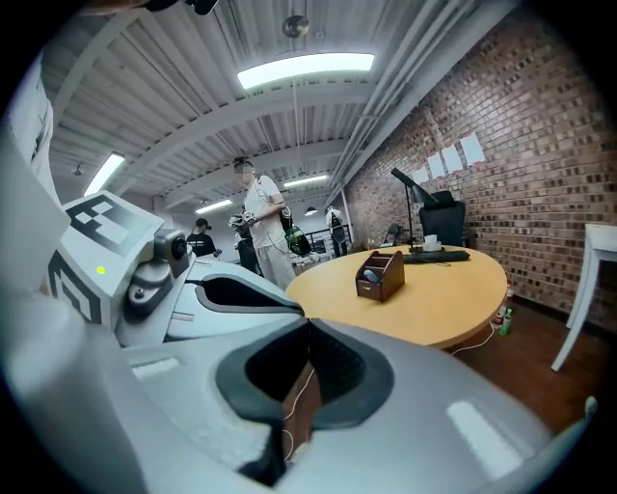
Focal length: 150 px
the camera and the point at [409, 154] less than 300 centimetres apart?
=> yes
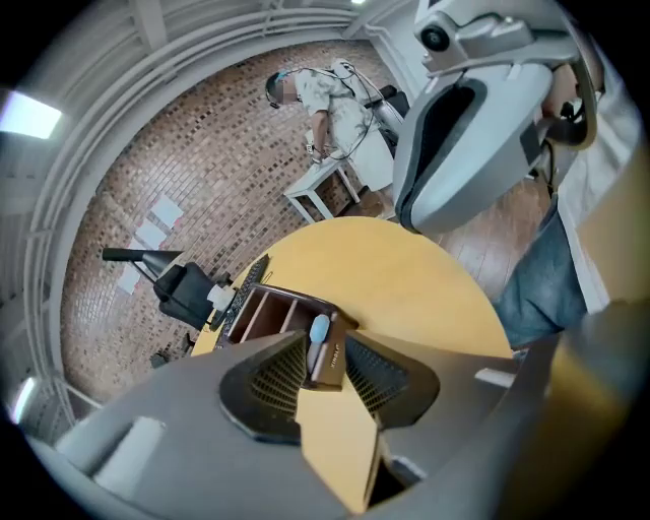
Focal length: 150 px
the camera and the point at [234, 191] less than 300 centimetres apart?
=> yes
